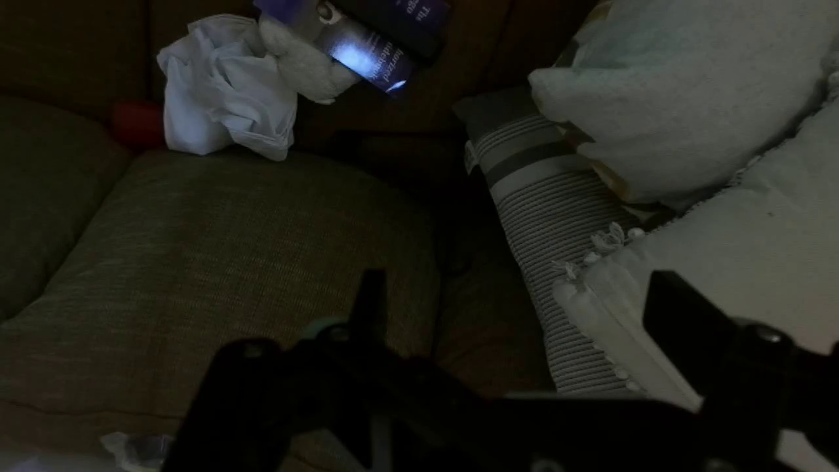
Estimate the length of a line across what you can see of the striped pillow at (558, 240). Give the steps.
Real size: about 15.5 cm
Edge pixels: (515, 258), (627, 213)
Size in pixels = sqrt((627 - 515)^2 + (258 - 213)^2) = 121 px
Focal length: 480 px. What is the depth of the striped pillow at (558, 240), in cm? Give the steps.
Depth = focal length * real size / size in pixels = 480 * 15.5 / 121 = 61.5 cm
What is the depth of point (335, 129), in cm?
79.2
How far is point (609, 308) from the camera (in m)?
0.457
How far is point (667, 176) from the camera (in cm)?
50.5
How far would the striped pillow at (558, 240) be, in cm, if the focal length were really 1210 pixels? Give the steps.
Depth = focal length * real size / size in pixels = 1210 * 15.5 / 121 = 155.0 cm
